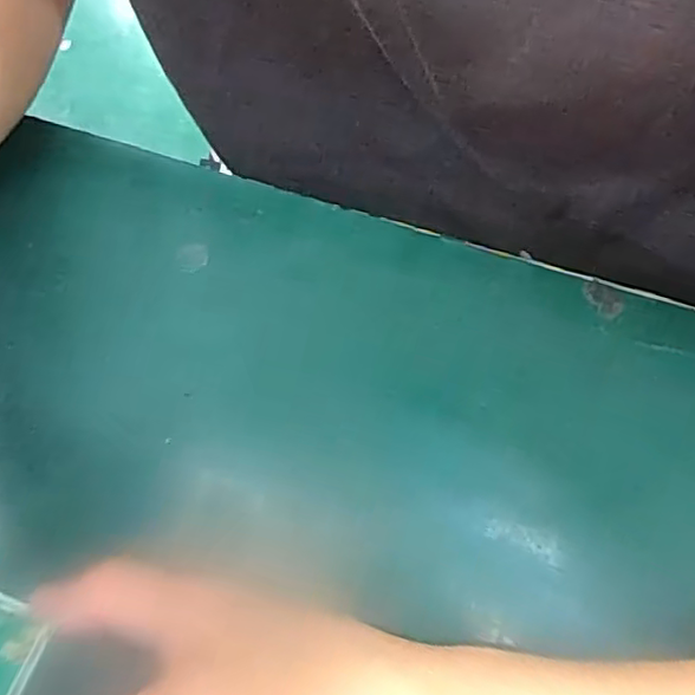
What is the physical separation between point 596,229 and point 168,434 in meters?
0.187

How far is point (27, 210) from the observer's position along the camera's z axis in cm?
28.8

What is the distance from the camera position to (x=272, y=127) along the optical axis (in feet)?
1.027

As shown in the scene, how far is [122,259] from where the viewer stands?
0.276 m

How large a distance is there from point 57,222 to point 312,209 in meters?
0.104

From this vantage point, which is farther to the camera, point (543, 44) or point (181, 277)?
point (181, 277)

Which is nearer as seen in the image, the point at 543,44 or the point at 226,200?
the point at 543,44

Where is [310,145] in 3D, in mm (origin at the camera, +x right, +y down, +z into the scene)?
(-17, -92, 319)

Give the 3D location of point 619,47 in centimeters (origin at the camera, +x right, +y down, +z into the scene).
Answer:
(7.9, -8.7, 20.2)

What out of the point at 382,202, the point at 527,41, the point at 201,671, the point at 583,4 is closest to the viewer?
the point at 201,671

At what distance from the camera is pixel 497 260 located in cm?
27.1

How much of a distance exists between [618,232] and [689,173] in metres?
0.049

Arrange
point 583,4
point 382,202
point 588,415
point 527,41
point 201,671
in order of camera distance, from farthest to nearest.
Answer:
point 382,202 → point 588,415 → point 527,41 → point 583,4 → point 201,671

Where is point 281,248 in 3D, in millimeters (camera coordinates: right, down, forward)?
(-26, -39, 275)

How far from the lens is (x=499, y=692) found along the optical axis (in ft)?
0.557

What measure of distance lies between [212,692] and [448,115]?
0.211 metres

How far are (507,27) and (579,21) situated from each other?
0.94 inches

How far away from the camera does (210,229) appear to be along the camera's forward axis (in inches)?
11.09

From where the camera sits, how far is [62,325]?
0.884 feet

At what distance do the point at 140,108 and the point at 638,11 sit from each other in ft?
4.056

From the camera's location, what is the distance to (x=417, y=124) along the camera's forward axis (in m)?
0.289

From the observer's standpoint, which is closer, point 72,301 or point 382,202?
point 72,301

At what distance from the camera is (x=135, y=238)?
28.0 cm
